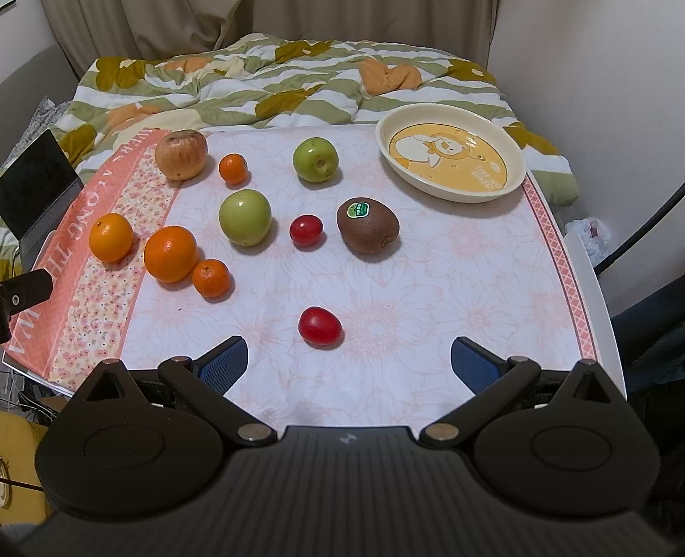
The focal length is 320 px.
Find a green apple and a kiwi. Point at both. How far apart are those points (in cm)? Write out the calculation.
Green apple: pixel (246, 209), depth ≈ 28.4 cm
Kiwi: pixel (367, 225), depth ≈ 28.6 cm
Difference across the image ≈ 11.3 cm
Depth difference = 28.6 - 28.4 = 0.2 cm
Distance = sqrt(difference across the image^2 + depth difference^2) = sqrt(11.3^2 + 0.2^2) = 11.3 cm
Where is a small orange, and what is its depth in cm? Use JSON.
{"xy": [110, 240], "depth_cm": 28.0}
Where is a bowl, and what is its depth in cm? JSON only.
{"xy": [448, 151], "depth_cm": 40.0}
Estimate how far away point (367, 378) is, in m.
0.246
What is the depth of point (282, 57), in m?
1.009
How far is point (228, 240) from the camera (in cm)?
32.3
